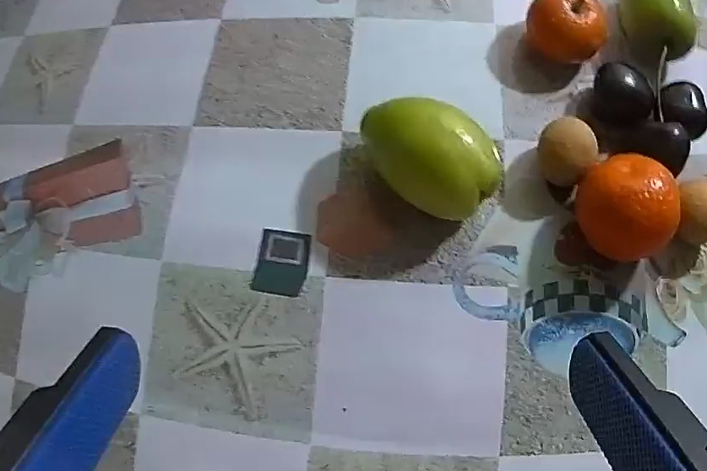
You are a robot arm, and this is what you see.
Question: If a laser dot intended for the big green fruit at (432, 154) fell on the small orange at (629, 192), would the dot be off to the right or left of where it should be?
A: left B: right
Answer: B: right

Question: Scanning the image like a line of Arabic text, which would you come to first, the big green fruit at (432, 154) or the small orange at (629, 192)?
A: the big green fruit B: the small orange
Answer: B: the small orange

